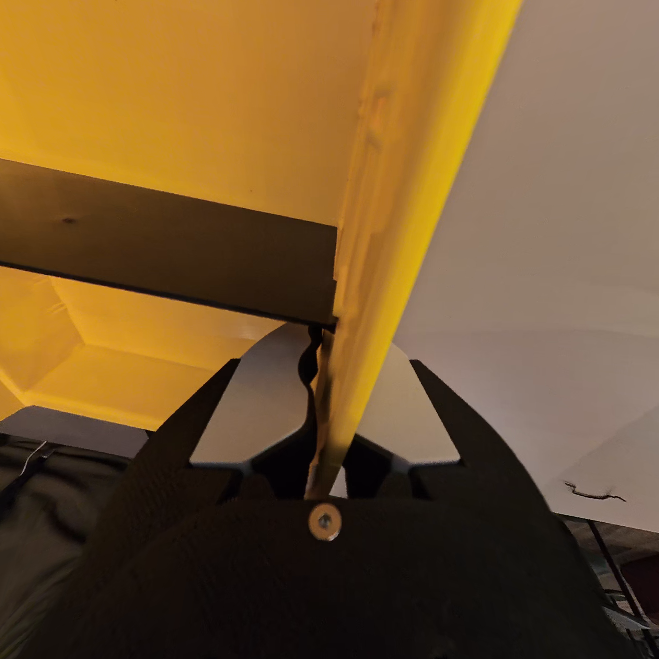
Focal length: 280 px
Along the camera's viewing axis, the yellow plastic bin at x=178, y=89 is 0.108 metres out.
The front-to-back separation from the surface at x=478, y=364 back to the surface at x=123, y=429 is 0.133 metres.
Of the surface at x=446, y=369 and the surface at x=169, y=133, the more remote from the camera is the surface at x=446, y=369.
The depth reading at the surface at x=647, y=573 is 1.966 metres.
